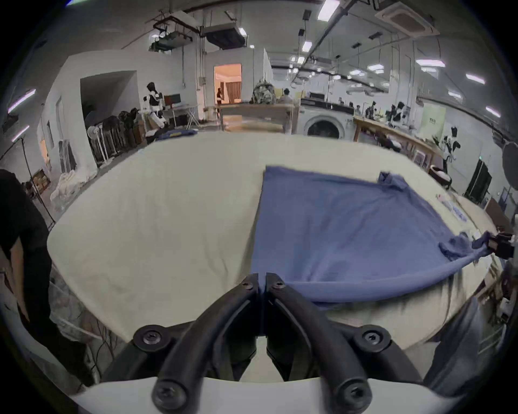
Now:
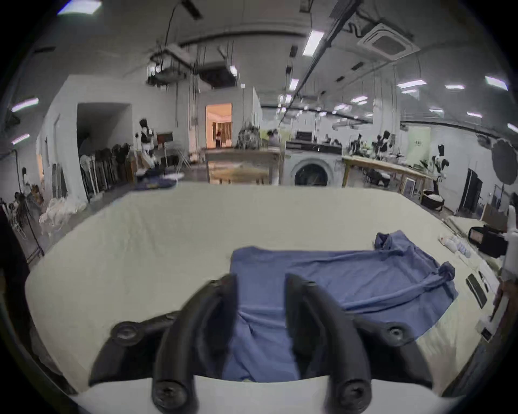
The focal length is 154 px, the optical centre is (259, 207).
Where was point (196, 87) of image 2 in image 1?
[203, 49]
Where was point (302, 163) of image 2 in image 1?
[315, 119]
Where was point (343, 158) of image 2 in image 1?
[354, 119]
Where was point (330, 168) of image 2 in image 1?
[342, 126]
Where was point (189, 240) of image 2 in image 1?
[223, 164]
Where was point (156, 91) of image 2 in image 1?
[160, 56]
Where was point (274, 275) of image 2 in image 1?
[298, 185]
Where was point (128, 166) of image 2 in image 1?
[137, 130]
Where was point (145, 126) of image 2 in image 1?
[152, 89]
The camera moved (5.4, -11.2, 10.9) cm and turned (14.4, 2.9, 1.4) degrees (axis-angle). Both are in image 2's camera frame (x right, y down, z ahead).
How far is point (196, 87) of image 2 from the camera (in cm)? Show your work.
Same point in image 1: (203, 49)
Lens distortion: too large to triangulate
Depth ≈ 468.9 cm
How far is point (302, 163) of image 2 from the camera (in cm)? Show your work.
Same point in image 1: (315, 119)
Lens distortion: too large to triangulate
Depth ≈ 141.0 cm
